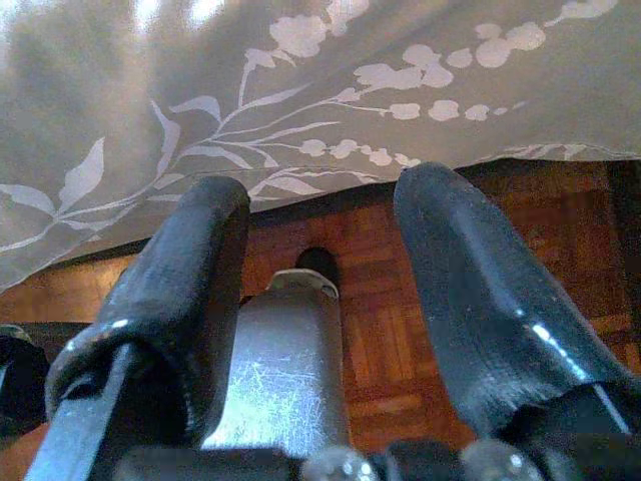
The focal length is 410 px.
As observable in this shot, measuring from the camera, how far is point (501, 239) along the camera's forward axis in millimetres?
63

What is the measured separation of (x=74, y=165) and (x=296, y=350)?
125 millimetres

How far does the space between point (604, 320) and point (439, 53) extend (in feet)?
2.219

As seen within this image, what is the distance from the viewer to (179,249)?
63 millimetres

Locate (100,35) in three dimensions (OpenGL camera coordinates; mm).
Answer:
(-71, 67, -132)

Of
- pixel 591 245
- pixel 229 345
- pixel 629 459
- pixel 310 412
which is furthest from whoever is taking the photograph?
pixel 591 245

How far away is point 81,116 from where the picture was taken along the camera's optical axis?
15.5 cm

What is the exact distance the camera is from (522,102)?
18.1 cm

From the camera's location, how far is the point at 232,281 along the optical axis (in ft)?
0.248

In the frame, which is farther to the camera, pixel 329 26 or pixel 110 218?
pixel 110 218

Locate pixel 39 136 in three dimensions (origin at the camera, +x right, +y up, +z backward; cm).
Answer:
(-11.0, 4.0, -15.8)

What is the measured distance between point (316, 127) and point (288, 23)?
0.072 metres

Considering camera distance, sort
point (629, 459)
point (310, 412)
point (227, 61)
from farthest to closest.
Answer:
point (227, 61)
point (310, 412)
point (629, 459)

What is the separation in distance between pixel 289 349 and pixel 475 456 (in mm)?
114

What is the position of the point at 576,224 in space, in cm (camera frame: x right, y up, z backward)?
(42.0, 2.1, -63.6)

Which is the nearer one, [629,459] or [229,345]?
[629,459]

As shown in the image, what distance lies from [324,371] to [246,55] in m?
0.119

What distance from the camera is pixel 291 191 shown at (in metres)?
0.254

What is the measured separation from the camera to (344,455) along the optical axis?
49mm

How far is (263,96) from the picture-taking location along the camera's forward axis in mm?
169

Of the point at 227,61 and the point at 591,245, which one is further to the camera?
the point at 591,245

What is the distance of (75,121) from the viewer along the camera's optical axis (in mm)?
156

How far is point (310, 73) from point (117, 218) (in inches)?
5.30
